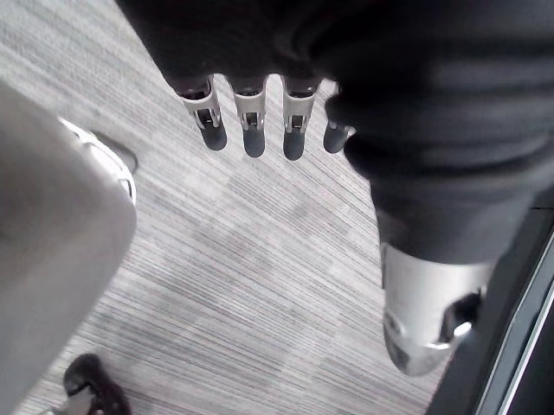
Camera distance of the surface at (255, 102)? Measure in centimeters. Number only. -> 13.2
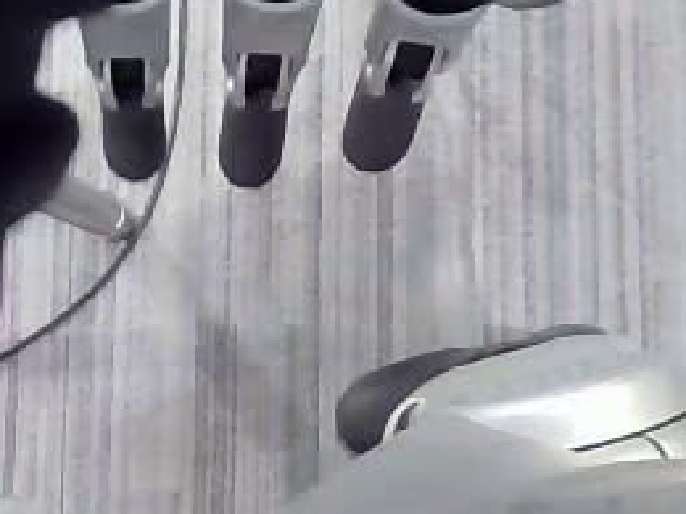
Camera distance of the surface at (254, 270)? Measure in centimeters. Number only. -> 65.0
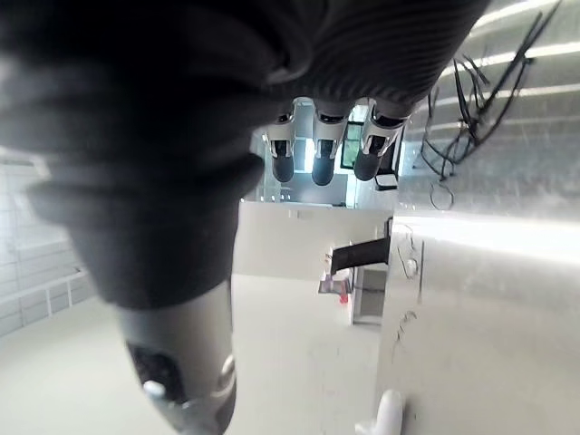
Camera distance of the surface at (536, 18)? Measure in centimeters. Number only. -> 25.0
